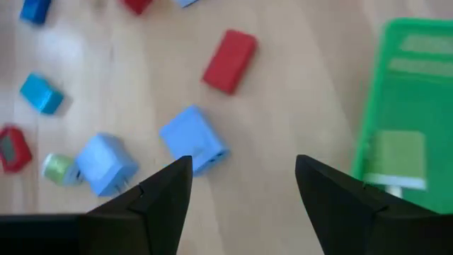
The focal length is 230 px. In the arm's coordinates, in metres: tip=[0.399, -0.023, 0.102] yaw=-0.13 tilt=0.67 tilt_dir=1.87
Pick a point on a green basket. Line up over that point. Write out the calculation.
Green basket: at (415, 84)
Where the gripper would land: (275, 173)
Offset right in the image ~ 0.121 m
Offset up in the image ~ 0.073 m
Image right, in the arm's axes = (cos(yaw), sin(yaw)) = (cos(-0.13), sin(-0.13)) = (0.992, -0.130)
Image up, in the arm's axes = (-sin(yaw), cos(yaw)) = (0.130, 0.992)
Move = offset right * image right + offset up * image up = 0.121 * (0.992, -0.130) + 0.073 * (0.130, 0.992) = (0.130, 0.057) m
New position = tip + move = (0.399, -0.023) + (0.130, 0.057) = (0.529, 0.034) m
Distance to move = sqrt(0.130**2 + 0.057**2) = 0.142 m
Lined up before moving (within 0.02 m)? 0.142 >= 0.02, so no
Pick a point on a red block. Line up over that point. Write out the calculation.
Red block: at (230, 60)
Where the gripper would land: (275, 173)
Offset right in the image ~ -0.038 m
Offset up in the image ~ 0.112 m
Image right, in the arm's axes = (cos(yaw), sin(yaw)) = (cos(-0.13), sin(-0.13)) = (0.992, -0.130)
Image up, in the arm's axes = (-sin(yaw), cos(yaw)) = (0.130, 0.992)
Move = offset right * image right + offset up * image up = -0.038 * (0.992, -0.130) + 0.112 * (0.130, 0.992) = (-0.023, 0.116) m
New position = tip + move = (0.399, -0.023) + (-0.023, 0.116) = (0.376, 0.093) m
Distance to move = sqrt((-0.023)**2 + 0.116**2) = 0.118 m
Lined up before moving (within 0.02 m)? 0.118 >= 0.02, so no
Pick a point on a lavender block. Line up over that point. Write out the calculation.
Lavender block: at (192, 138)
Where the gripper would land: (275, 173)
Offset right in the image ~ -0.073 m
Offset up in the image ~ 0.032 m
Image right, in the arm's axes = (cos(yaw), sin(yaw)) = (cos(-0.13), sin(-0.13)) = (0.992, -0.130)
Image up, in the arm's axes = (-sin(yaw), cos(yaw)) = (0.130, 0.992)
Move = offset right * image right + offset up * image up = -0.073 * (0.992, -0.130) + 0.032 * (0.130, 0.992) = (-0.068, 0.041) m
New position = tip + move = (0.399, -0.023) + (-0.068, 0.041) = (0.331, 0.018) m
Distance to move = sqrt((-0.068)**2 + 0.041**2) = 0.079 m
Lined up before moving (within 0.02 m)? 0.079 >= 0.02, so no
